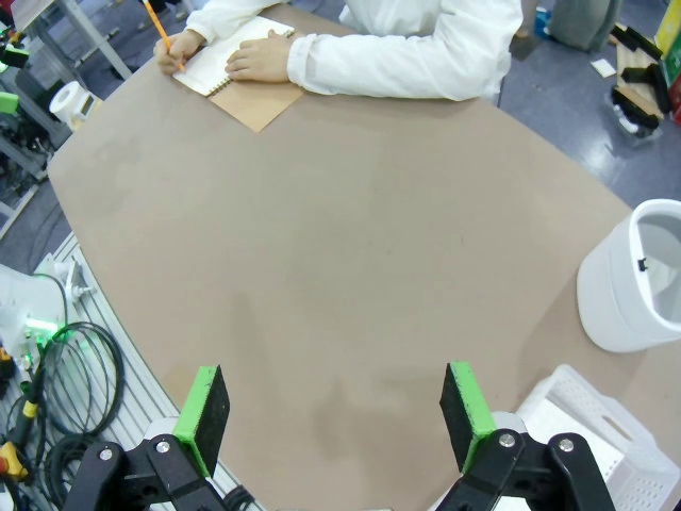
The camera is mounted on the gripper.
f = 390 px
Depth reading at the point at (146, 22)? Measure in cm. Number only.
233.8

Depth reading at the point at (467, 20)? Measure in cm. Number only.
43.6

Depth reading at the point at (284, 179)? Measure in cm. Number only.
51.3

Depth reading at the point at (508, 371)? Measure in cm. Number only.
39.1

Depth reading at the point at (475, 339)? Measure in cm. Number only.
40.9

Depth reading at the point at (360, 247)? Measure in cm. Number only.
46.4

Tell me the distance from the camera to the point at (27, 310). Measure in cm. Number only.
56.9

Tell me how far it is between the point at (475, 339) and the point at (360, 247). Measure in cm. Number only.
17.2

